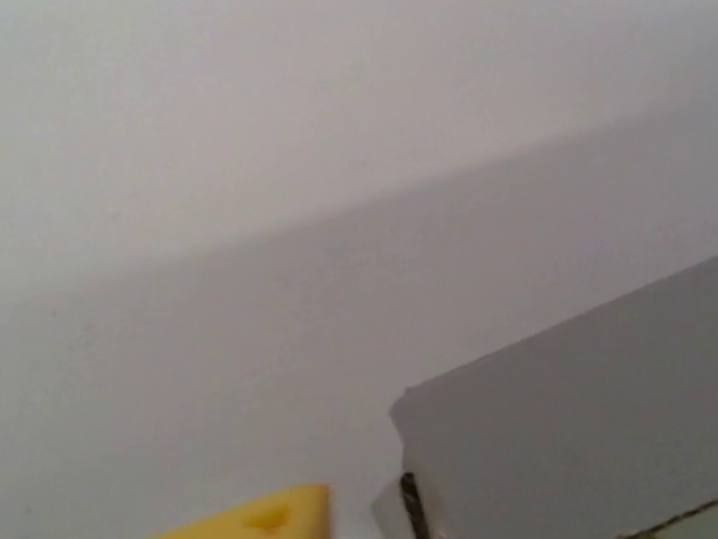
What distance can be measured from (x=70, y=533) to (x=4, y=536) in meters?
0.017

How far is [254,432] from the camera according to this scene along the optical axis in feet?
0.629

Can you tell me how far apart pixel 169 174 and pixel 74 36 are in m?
0.064

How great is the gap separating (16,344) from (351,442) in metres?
0.102

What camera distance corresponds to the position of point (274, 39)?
233 mm

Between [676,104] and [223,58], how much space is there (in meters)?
0.159

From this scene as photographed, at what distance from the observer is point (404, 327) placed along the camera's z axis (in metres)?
0.202

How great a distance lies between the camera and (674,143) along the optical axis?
224 millimetres

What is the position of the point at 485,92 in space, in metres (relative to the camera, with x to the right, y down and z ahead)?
(0.044, -0.061, 0.228)

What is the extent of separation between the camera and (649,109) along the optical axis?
0.228m

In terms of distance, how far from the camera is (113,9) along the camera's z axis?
0.235 m

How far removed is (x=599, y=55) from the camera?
23.5 cm

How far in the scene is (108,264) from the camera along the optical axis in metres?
0.207

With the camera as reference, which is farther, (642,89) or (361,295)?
(642,89)

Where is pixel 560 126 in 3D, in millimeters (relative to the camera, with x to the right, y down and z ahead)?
(69, -49, 225)

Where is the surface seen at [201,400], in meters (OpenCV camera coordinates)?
(-0.045, 0.038, 0.194)

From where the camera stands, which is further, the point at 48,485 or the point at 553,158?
the point at 553,158

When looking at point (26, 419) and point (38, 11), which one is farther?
point (38, 11)

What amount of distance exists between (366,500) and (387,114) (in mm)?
123

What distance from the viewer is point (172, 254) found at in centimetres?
20.8
